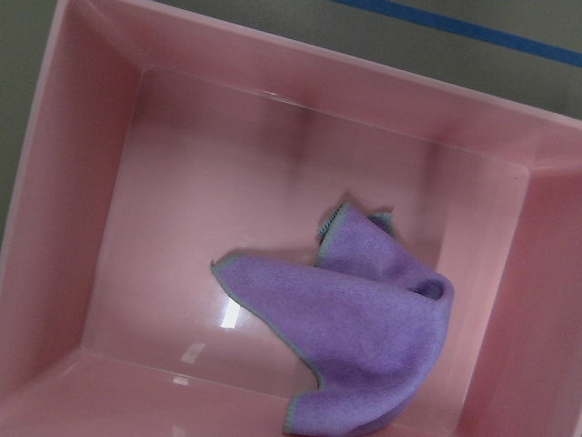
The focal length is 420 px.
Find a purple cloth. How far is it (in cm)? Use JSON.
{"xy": [359, 332], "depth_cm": 28.9}
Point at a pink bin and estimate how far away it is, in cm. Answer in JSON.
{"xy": [192, 164], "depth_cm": 31.0}
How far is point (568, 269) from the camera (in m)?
0.266
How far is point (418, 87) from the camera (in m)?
0.220
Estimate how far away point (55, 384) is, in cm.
27.9
